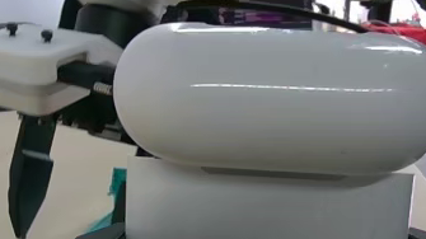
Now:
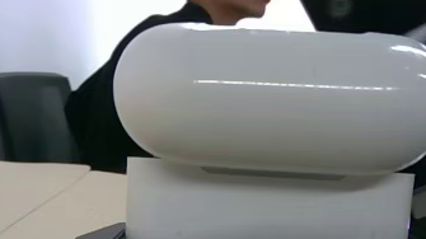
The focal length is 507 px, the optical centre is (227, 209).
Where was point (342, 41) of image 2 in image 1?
on the gripper
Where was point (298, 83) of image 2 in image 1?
moved
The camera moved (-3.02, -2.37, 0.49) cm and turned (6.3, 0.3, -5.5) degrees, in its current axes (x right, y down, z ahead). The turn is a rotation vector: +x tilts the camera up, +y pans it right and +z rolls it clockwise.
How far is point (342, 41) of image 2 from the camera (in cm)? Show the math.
Match in image 1: it moves with the camera, so can't triangulate
Depth by eye: about 7.8 cm
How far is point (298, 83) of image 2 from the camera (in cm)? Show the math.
Match in image 1: it moved, so can't triangulate
Depth by eye: about 7.5 cm
